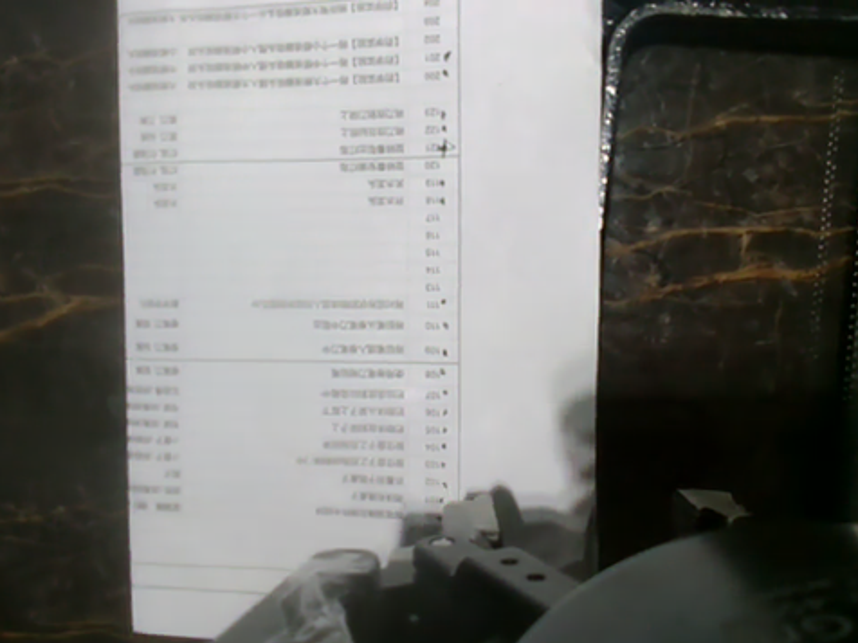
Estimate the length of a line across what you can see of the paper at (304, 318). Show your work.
True size: about 14.7 cm
Endpoints: (127, 318), (595, 318)
Apparent size = 595 - 127 = 468 px
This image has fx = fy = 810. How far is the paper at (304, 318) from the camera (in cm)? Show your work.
Distance from the camera = focal length * true size / apparent size = 810 * 14.7 / 468 = 25.4 cm
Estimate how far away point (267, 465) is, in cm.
25.8
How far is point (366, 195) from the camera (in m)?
0.249
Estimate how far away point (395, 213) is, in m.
0.248
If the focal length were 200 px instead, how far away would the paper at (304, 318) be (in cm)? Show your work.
Distance from the camera = focal length * true size / apparent size = 200 * 14.7 / 468 = 6.3 cm
